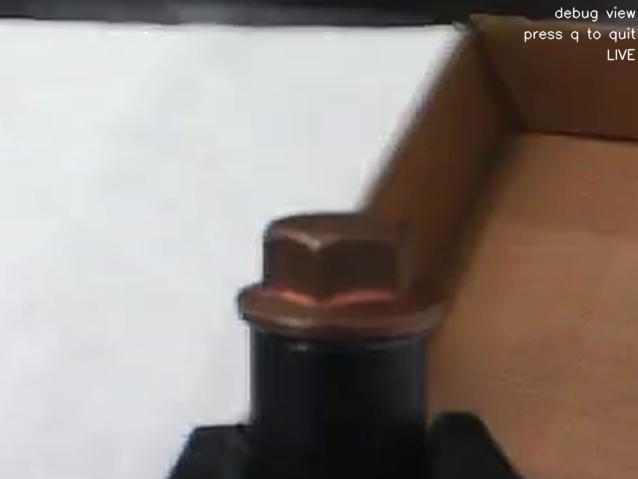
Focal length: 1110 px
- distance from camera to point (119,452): 33cm
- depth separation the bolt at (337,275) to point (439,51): 30cm
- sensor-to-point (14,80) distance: 47cm
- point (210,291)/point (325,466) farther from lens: point (210,291)
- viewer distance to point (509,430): 29cm
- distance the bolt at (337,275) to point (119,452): 24cm
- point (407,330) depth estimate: 10cm
